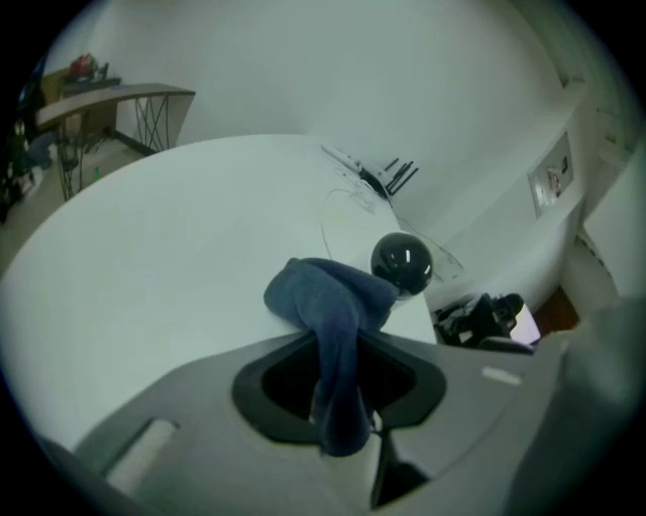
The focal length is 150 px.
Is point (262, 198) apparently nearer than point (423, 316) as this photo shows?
Yes

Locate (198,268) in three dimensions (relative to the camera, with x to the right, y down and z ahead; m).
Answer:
(-0.115, 0.011, 0.111)

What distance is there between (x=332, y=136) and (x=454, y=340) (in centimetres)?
205.6

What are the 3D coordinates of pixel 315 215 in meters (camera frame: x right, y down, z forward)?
(-0.022, -0.074, 0.262)

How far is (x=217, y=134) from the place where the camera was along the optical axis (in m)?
0.742

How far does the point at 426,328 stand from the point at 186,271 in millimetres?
360

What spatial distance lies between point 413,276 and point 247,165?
31.5 cm

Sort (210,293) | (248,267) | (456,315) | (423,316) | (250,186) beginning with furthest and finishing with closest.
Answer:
1. (456,315)
2. (423,316)
3. (250,186)
4. (248,267)
5. (210,293)

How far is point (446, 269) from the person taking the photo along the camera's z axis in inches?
38.98

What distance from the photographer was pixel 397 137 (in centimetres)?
67.6

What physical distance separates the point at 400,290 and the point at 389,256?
0.031 metres

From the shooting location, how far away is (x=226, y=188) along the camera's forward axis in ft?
0.593

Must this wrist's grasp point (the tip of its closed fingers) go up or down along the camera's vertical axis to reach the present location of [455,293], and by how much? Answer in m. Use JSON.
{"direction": "down", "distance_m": 0.303}

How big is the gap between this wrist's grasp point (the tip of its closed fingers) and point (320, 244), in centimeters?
13.5

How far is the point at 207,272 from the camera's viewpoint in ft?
0.374

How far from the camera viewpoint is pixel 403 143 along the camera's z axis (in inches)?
27.14

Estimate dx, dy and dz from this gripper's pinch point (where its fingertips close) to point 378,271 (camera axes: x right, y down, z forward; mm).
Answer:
(35, -41, 16)

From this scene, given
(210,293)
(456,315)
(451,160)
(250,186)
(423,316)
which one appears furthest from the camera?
(456,315)

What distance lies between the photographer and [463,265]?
3.086ft

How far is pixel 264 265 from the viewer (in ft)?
0.500

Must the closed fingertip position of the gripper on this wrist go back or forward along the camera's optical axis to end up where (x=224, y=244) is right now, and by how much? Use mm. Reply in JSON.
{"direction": "forward", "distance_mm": 29}

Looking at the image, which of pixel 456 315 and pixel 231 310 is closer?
pixel 231 310

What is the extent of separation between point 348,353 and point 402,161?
1.004 metres

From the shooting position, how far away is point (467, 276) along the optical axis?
1.008 meters

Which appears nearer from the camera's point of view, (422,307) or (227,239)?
(227,239)

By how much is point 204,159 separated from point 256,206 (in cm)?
14.1

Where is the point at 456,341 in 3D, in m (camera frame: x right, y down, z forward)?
(1.301, 0.858, 1.140)
